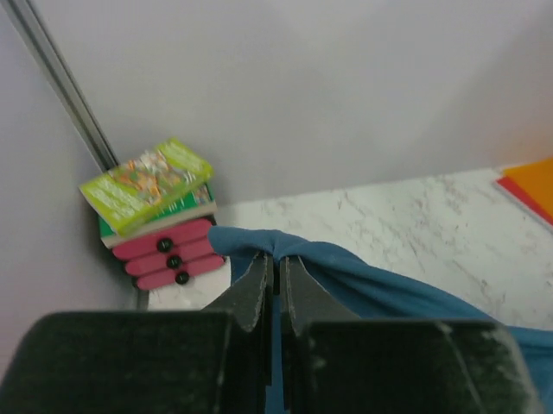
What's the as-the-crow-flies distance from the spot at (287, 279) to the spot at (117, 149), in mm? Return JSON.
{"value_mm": 701}
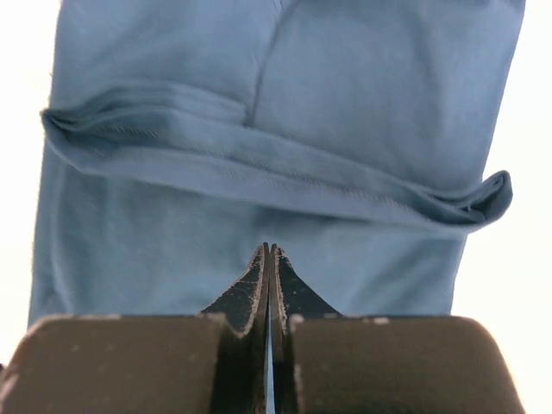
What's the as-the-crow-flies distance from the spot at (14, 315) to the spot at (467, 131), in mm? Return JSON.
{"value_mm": 280}
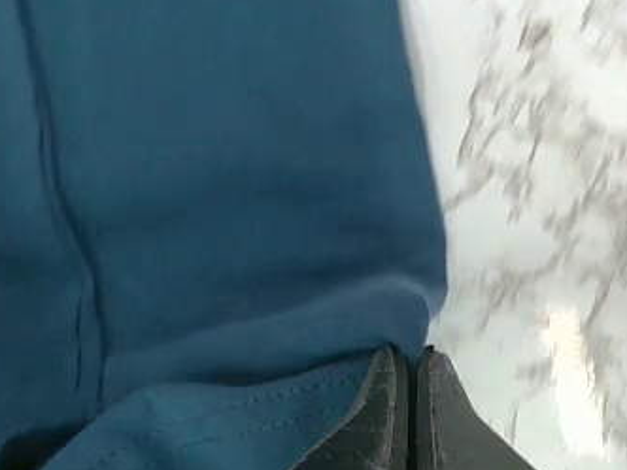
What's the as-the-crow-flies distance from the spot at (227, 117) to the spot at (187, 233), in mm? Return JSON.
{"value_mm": 42}
